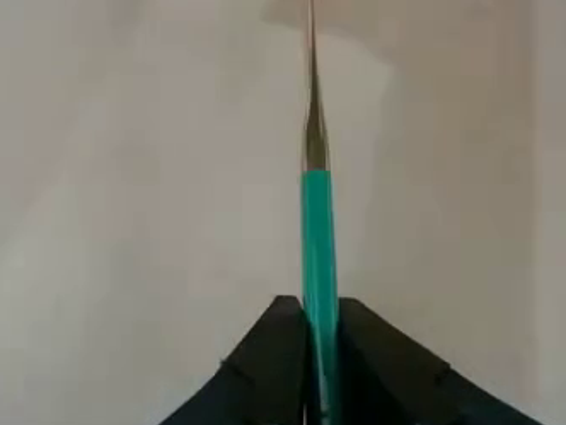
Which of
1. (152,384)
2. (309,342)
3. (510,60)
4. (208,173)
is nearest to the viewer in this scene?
(309,342)

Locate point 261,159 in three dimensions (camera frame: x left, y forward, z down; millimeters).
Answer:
(7, 165, -16)

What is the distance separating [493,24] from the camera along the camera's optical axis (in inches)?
7.92

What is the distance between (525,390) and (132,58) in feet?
0.501

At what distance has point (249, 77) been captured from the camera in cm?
18.2

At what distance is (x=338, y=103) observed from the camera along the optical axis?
178 millimetres

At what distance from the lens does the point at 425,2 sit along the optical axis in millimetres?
206

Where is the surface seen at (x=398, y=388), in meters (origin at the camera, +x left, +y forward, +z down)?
(-0.014, 0.068, 0.021)

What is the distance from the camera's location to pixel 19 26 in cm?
19.2

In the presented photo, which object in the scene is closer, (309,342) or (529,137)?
(309,342)

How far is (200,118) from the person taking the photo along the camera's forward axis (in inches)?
6.79

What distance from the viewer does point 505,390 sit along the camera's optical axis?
0.132m

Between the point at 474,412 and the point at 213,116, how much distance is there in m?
0.130

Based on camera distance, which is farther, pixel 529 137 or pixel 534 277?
pixel 529 137

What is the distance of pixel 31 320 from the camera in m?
0.135

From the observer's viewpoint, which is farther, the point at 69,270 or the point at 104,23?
the point at 104,23

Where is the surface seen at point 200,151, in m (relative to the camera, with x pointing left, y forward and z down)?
(0.025, 0.166, -0.018)

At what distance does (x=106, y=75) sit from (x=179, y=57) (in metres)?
0.025

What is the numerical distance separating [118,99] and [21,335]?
0.080 metres

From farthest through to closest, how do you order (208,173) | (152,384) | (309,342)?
(208,173) → (152,384) → (309,342)

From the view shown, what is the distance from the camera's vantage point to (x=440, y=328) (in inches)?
5.51

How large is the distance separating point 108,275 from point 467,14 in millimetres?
155
